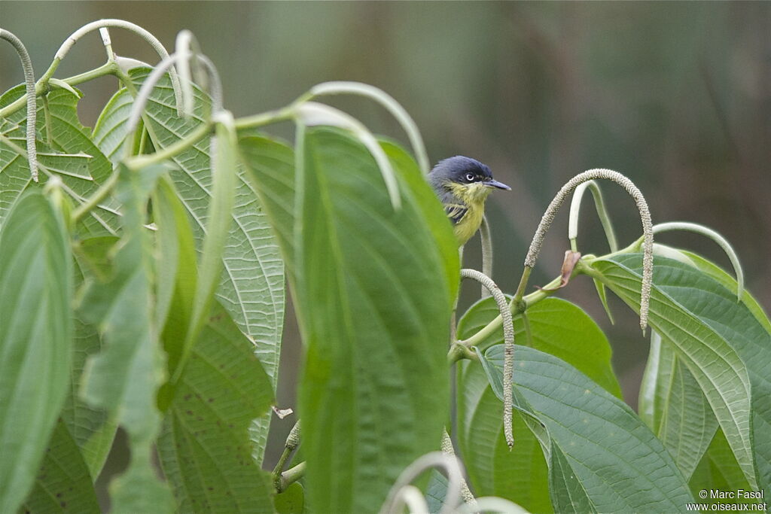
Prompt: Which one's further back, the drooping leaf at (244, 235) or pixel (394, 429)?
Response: The drooping leaf at (244, 235)

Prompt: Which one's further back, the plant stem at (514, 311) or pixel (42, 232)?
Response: The plant stem at (514, 311)

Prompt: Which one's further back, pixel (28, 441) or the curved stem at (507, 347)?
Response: The curved stem at (507, 347)

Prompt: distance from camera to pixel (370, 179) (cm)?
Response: 41 cm

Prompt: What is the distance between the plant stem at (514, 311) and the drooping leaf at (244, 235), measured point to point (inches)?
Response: 4 in

